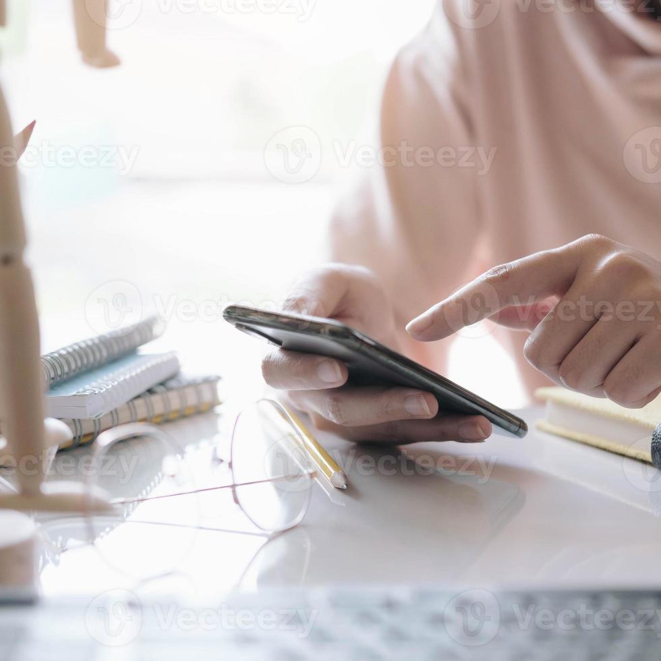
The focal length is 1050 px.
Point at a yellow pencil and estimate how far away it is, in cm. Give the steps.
Pixel: (320, 455)
Endpoints: (282, 405), (345, 487)
Size in pixels = √((345 - 282)² + (487 - 405)²) = 103 px
Real size ≈ 4.5 cm
Depth = focal length · real size / size in pixels = 1050 · 4.5 / 103 = 45.9 cm
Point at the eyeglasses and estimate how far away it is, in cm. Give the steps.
Pixel: (195, 491)
Endpoints: (86, 523), (309, 457)
Size in pixels = √((309 - 86)² + (523 - 457)²) = 233 px
Real size ≈ 9.9 cm
Depth = focal length · real size / size in pixels = 1050 · 9.9 / 233 = 44.6 cm
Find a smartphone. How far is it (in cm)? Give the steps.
Pixel: (365, 359)
Endpoints: (225, 308), (526, 424)
Size in pixels = √((526 - 225)² + (424 - 308)²) = 323 px
Real size ≈ 13.0 cm
Depth = focal length · real size / size in pixels = 1050 · 13.0 / 323 = 42.3 cm
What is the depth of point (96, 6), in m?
0.392
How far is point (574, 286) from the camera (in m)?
0.464
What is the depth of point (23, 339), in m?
0.351
